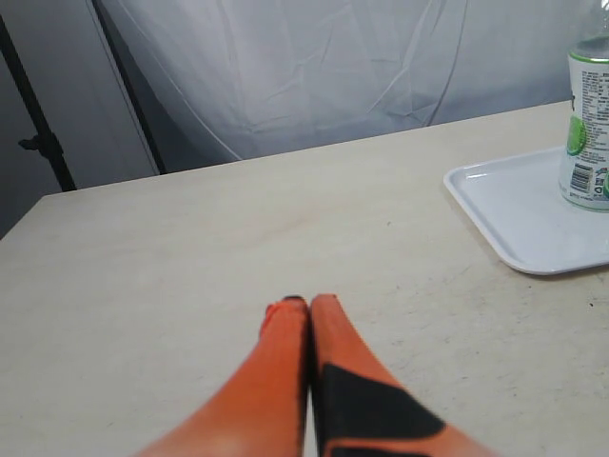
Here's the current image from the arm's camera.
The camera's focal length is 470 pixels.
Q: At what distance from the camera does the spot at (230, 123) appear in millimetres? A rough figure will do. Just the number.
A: 801
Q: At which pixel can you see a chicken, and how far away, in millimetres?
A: not found
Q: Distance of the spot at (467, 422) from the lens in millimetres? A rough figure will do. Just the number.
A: 299
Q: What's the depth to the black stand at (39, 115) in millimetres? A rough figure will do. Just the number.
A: 760
